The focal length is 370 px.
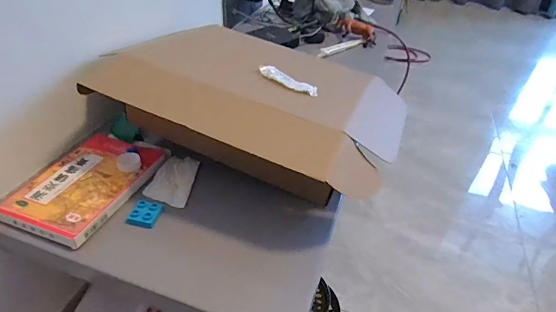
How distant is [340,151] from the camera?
43.2 centimetres

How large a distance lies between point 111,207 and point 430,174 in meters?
0.860

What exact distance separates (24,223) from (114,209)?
94 mm

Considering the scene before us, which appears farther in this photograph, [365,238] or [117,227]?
[365,238]

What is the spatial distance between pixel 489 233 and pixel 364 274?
335mm

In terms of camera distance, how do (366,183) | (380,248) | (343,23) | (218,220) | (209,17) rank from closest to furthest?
(366,183) < (218,220) < (380,248) < (343,23) < (209,17)

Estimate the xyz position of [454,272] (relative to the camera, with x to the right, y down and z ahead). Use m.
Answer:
(0.380, 0.251, 0.802)

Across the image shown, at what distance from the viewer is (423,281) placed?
78.9cm

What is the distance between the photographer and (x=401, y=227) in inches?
35.79

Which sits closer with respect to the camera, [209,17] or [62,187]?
[62,187]

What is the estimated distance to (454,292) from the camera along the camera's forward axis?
0.765 meters

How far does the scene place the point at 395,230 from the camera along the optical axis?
2.962ft

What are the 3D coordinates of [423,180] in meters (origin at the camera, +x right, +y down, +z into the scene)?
(0.398, 0.068, 1.020)

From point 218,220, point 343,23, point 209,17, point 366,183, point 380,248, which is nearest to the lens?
point 366,183

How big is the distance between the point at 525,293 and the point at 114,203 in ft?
2.642

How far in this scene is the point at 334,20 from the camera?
3.318 ft

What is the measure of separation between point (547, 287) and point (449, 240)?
0.203 meters

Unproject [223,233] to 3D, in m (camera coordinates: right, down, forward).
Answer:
(-0.071, 0.100, 0.486)

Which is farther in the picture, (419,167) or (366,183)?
(419,167)

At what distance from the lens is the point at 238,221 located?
49.7 centimetres

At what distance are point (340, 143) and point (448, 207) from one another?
0.630m

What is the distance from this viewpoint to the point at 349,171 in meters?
0.432

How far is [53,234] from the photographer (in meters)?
0.411
